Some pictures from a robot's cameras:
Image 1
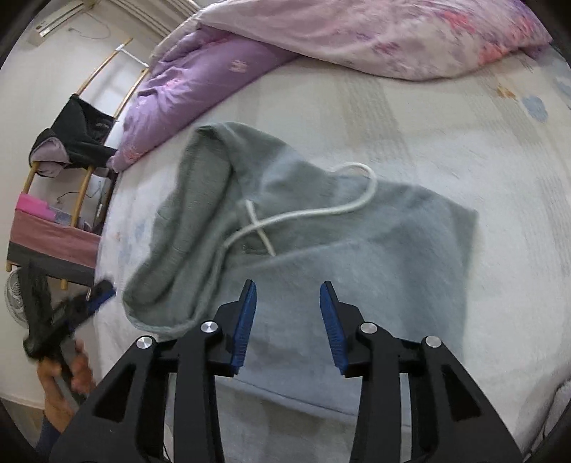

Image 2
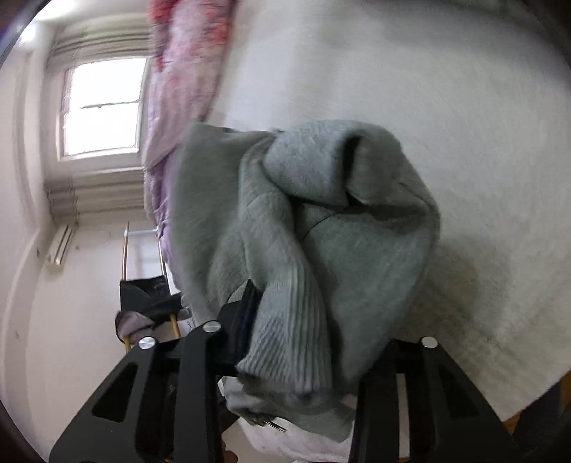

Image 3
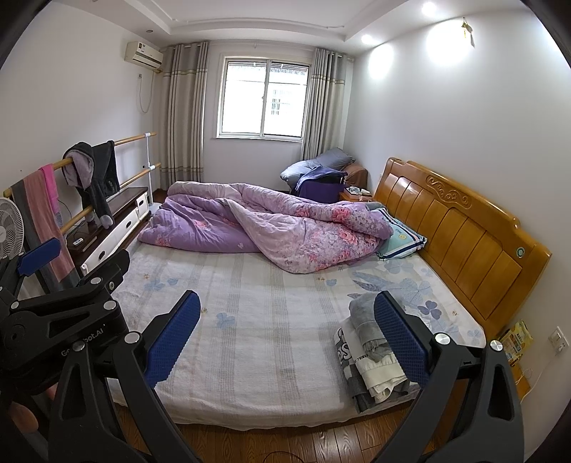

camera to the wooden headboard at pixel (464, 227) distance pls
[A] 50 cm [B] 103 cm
B
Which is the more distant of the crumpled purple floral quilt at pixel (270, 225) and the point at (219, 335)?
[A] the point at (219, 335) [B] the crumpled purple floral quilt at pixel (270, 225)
B
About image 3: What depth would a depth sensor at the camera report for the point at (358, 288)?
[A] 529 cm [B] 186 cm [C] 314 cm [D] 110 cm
D
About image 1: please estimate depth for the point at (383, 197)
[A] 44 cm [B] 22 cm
B
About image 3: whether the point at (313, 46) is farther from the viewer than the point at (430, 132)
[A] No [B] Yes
B
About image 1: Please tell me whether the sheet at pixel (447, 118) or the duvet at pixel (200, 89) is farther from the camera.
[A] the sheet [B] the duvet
B
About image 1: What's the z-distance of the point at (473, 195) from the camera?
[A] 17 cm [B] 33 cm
A
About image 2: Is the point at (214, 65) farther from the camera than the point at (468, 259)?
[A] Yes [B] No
A
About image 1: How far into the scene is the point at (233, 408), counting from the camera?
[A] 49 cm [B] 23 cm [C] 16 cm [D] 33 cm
B
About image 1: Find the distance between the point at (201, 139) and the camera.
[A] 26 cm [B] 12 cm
A
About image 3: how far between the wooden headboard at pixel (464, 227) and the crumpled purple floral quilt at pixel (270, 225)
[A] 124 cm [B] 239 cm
A
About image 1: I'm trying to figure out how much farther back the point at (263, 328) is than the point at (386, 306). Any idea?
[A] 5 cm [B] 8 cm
A
